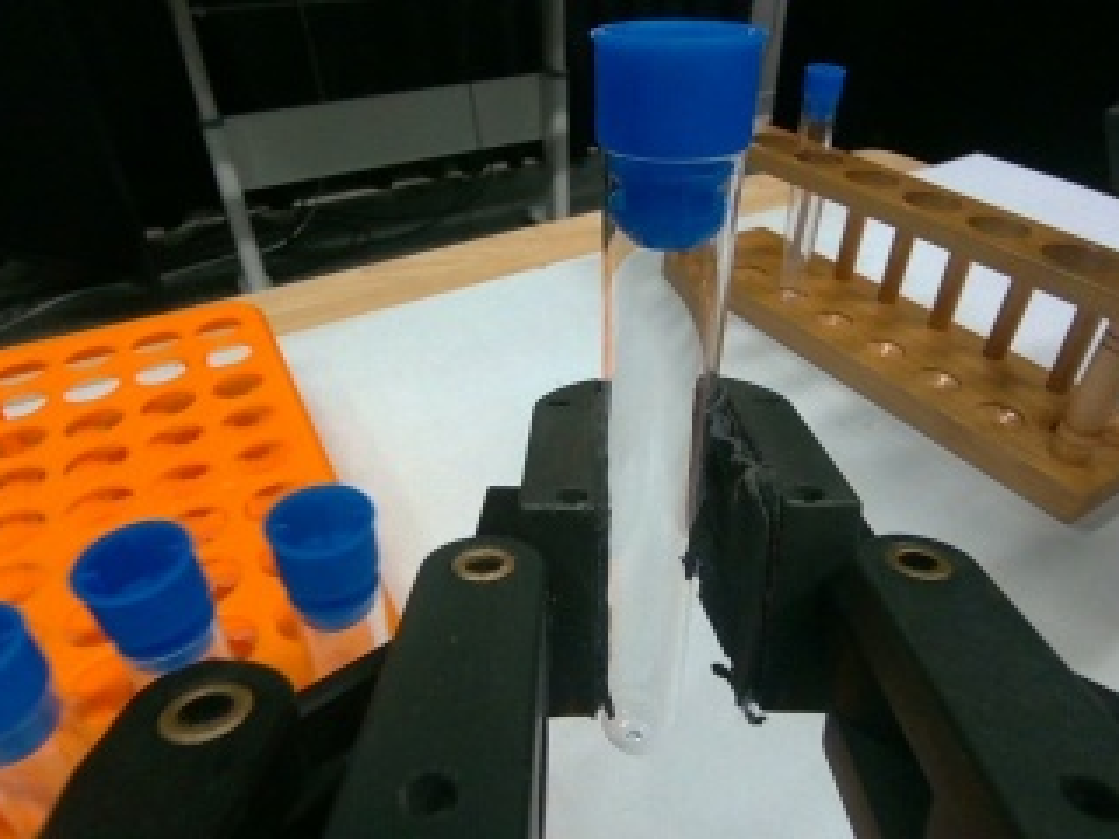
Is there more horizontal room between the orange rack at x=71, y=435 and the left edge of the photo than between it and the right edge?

no

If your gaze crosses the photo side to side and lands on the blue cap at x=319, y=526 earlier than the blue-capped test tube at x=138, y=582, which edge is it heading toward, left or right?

left

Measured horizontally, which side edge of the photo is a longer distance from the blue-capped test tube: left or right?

right

